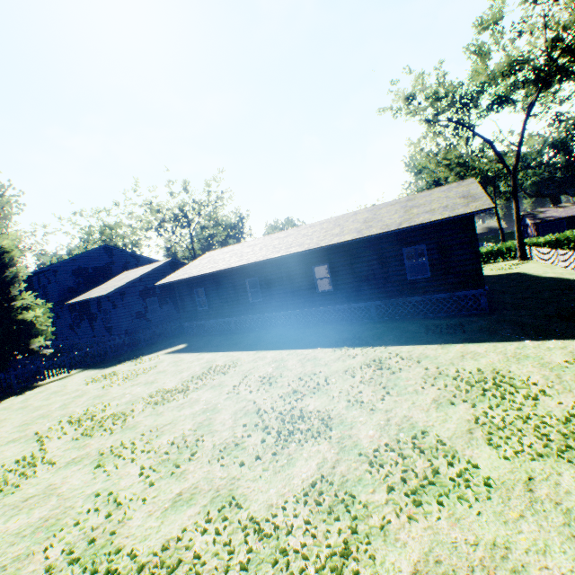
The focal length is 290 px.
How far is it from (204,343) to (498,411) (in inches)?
636

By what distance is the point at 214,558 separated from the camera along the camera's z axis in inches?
152

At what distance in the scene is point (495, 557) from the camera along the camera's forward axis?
10.5 feet

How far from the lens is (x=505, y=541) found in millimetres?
3359

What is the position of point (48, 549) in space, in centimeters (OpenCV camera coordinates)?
(-378, 415, 455)

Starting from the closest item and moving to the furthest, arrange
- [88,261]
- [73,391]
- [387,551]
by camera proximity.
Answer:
[387,551]
[73,391]
[88,261]

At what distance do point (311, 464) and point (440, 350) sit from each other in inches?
251

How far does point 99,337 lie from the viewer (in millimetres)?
24797

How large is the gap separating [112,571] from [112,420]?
19.4 ft

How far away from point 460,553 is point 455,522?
410 millimetres

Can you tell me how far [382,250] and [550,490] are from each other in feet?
39.0

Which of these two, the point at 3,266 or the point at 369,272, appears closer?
the point at 369,272

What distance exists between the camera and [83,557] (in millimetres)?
4277

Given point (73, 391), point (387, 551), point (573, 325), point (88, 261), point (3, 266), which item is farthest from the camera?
point (88, 261)

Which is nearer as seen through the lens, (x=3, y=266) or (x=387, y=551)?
(x=387, y=551)

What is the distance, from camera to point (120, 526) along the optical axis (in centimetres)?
474

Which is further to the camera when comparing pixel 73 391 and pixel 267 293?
pixel 267 293

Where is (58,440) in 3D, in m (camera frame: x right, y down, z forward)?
(-6.72, 4.50, 8.45)

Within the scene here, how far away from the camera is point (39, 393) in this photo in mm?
14211

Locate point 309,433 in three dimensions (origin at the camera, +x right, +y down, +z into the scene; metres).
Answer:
(0.48, 3.20, 6.31)

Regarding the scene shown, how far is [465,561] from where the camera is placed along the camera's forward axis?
324 centimetres

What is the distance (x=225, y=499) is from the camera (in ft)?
16.0

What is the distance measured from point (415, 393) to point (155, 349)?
17.7 m
